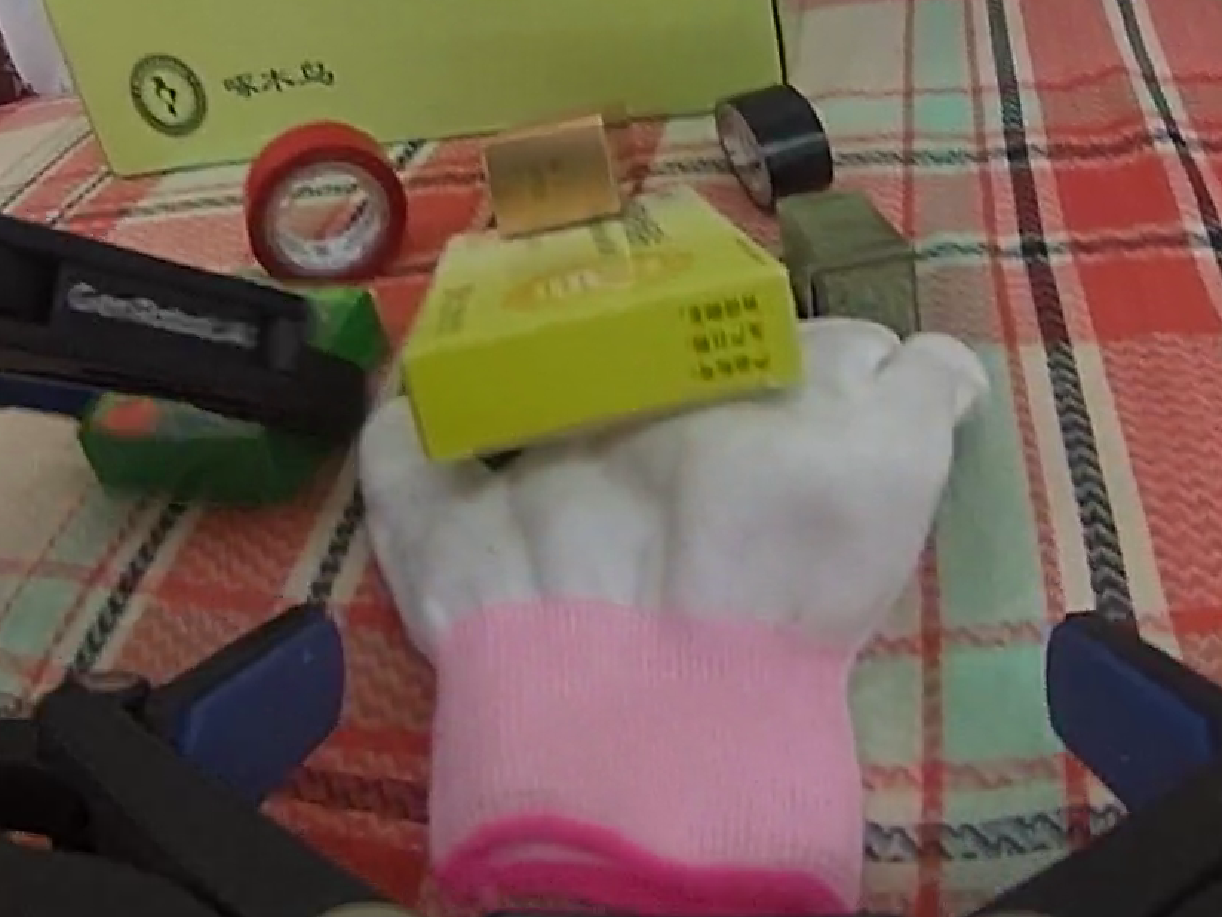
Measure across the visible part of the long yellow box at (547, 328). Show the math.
Physical size ~ 6.5 cm
Endpoints: (404, 359), (787, 278)
Apparent size = sqrt((787 - 404)**2 + (359 - 278)**2) = 391 px
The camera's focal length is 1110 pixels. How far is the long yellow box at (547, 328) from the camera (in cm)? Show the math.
Distance = focal length * physical size / apparent size = 1110 * 6.5 / 391 = 18.5 cm
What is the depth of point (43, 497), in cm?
25.3
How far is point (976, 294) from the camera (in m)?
0.27
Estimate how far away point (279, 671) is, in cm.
10.9
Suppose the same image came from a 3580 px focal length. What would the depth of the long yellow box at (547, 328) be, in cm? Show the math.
Distance = focal length * physical size / apparent size = 3580 * 6.5 / 391 = 59.5 cm
